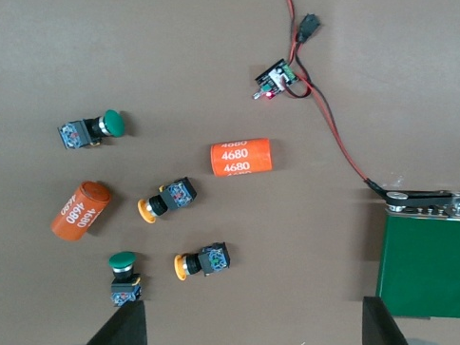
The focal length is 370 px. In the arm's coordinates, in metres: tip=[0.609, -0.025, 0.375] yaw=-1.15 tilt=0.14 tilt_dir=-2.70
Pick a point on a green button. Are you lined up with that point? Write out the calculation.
Green button: pixel (112, 120)
Spot straight below the gripper: (271, 154)
Offset right in the image ≈ -0.218 m
Offset up in the image ≈ 0.051 m
Image right, in the arm's axes = (cos(yaw), sin(yaw)) = (cos(-1.15), sin(-1.15)) = (0.408, -0.913)
Image up, in the arm's axes = (-sin(yaw), cos(yaw)) = (0.913, 0.408)
Move = offset right · image right + offset up · image up = -0.218 · (0.408, -0.913) + 0.051 · (0.913, 0.408) = (-0.042, 0.220) m
Target = tip + move = (0.609, -0.025) + (-0.042, 0.220) = (0.567, 0.195) m
Length of the move = √((-0.042)² + 0.220²) = 0.224 m
Lined up (within 0.02 m)? 0.224 ≥ 0.02, so no
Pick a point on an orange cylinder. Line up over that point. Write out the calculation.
Orange cylinder: pixel (85, 205)
Spot straight below the gripper: (271, 154)
Offset right in the image ≈ -0.263 m
Offset up in the image ≈ -0.066 m
Image right, in the arm's axes = (cos(yaw), sin(yaw)) = (cos(-1.15), sin(-1.15)) = (0.408, -0.913)
Image up, in the arm's axes = (-sin(yaw), cos(yaw)) = (0.913, 0.408)
Move = offset right · image right + offset up · image up = -0.263 · (0.408, -0.913) + (-0.066) · (0.913, 0.408) = (-0.168, 0.213) m
Target = tip + move = (0.609, -0.025) + (-0.168, 0.213) = (0.441, 0.188) m
Length of the move = √((-0.168)² + 0.213²) = 0.271 m
Lined up before the move (within 0.02 m)? 0.271 ≥ 0.02, so no
